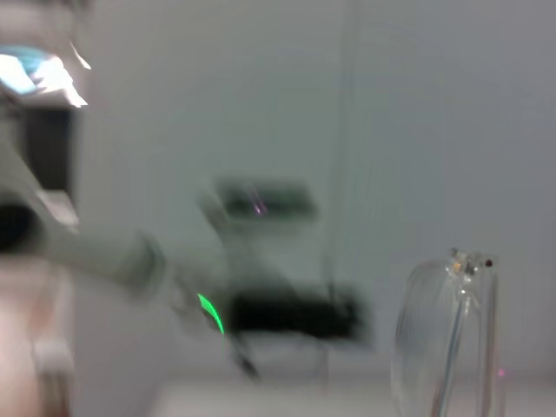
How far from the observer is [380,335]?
78.7 cm

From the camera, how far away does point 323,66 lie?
0.76m

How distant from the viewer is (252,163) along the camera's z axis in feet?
2.50

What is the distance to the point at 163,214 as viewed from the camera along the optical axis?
76.8 cm

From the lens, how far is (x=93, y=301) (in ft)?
2.57

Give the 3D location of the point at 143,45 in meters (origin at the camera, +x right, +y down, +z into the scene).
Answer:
(-0.199, -0.234, 0.753)

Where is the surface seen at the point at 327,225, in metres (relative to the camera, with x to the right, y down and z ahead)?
(0.063, 0.023, 0.771)

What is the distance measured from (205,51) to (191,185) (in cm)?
19.2

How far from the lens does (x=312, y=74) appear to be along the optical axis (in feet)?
2.49

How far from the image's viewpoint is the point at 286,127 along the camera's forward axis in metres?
0.76

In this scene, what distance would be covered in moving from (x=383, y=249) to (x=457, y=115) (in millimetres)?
221

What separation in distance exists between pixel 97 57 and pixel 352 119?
37.2cm

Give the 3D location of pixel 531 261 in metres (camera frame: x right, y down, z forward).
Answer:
(0.360, 0.074, 0.772)

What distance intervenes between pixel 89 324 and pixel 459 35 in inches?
26.93

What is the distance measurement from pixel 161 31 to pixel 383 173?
1.237 ft

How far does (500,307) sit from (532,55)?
36.6cm

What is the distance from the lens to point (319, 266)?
776 mm

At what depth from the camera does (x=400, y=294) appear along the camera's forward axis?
0.78 meters
